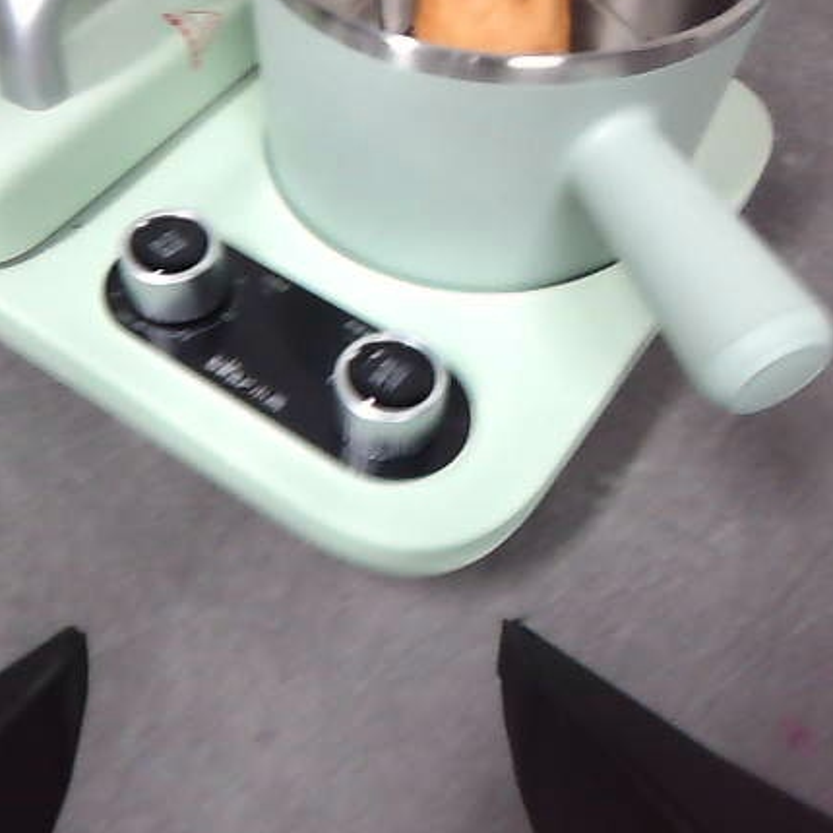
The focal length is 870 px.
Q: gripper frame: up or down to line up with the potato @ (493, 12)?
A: up
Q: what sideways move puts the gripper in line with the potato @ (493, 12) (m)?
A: right by 0.071 m
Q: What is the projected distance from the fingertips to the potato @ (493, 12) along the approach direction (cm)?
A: 24.2 cm
